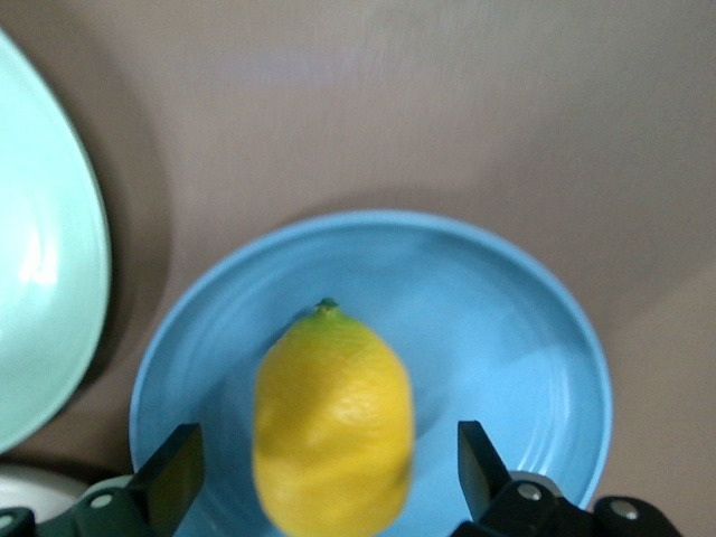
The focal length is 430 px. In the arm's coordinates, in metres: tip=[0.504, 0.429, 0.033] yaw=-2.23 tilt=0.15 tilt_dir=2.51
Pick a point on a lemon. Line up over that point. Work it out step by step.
Lemon: pixel (333, 436)
Going straight down, the gripper lands at: (332, 427)
Gap right in the picture: about 0.002 m
Gap up in the picture: about 0.012 m (as if seen from straight overhead; perspective puts the point's pixel below the landing spot)
Picture right, in the arm's axes = (cos(yaw), sin(yaw)) = (cos(-2.23), sin(-2.23)) = (-0.612, -0.790)
Picture up, in the arm's axes = (-sin(yaw), cos(yaw)) = (0.790, -0.612)
Move = gap right * picture right + gap up * picture up = 0.002 * (-0.612, -0.790) + 0.012 * (0.790, -0.612) = (0.008, -0.009) m
Target = tip + move = (0.504, 0.429) + (0.008, -0.009) = (0.512, 0.420) m
Distance to move = sqrt(0.008^2 + (-0.009)^2) = 0.012 m
Lined up before the move (within 0.02 m)? 0.012 < 0.02, so yes
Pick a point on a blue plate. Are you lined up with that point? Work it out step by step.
Blue plate: pixel (496, 344)
Going straight down, the gripper lands at: (332, 427)
Gap right in the picture: about 0.068 m
Gap up in the picture: about 0.023 m
Picture right, in the arm's axes = (cos(yaw), sin(yaw)) = (cos(-2.23), sin(-2.23)) = (-0.612, -0.790)
Picture up, in the arm's axes = (-sin(yaw), cos(yaw)) = (0.790, -0.612)
Move = gap right * picture right + gap up * picture up = 0.068 * (-0.612, -0.790) + 0.023 * (0.790, -0.612) = (-0.023, -0.068) m
Target = tip + move = (0.504, 0.429) + (-0.023, -0.068) = (0.481, 0.361) m
Distance to move = sqrt((-0.023)^2 + (-0.068)^2) = 0.072 m
Lined up (within 0.02 m)? 0.072 >= 0.02, so no
